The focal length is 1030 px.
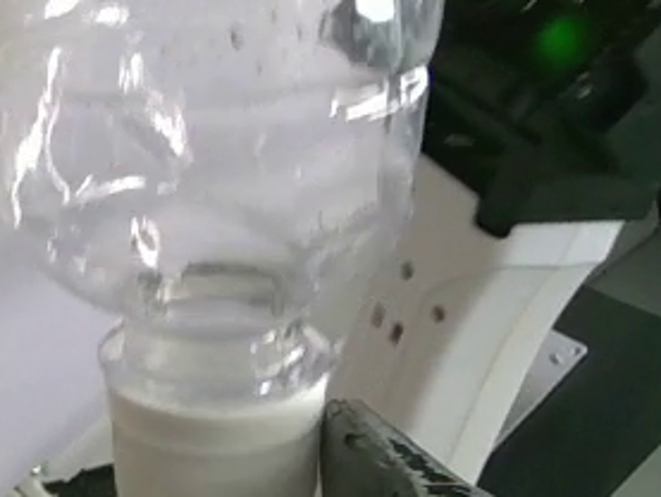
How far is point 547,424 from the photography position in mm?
775

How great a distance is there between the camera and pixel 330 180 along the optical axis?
0.12 m

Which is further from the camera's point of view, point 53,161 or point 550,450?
point 550,450

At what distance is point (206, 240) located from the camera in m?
0.12

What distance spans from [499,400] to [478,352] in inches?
1.22

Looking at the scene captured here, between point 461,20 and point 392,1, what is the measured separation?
18.8 cm

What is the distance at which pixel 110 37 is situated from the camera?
4.24 inches

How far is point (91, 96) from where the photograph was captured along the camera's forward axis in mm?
109

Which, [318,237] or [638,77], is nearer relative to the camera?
[318,237]

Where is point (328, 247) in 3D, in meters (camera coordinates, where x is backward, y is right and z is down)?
(-0.121, -0.001, 0.000)

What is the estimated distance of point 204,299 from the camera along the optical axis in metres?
0.12

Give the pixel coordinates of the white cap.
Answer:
(223, 455)

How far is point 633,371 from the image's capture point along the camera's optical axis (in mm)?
762

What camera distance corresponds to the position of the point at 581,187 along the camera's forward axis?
12.24 inches

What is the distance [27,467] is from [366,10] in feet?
2.40

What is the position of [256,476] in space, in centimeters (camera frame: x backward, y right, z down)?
(-13.1, -1.0, 2.9)

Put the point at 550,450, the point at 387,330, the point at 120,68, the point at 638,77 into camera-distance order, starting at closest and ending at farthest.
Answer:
the point at 120,68, the point at 638,77, the point at 387,330, the point at 550,450
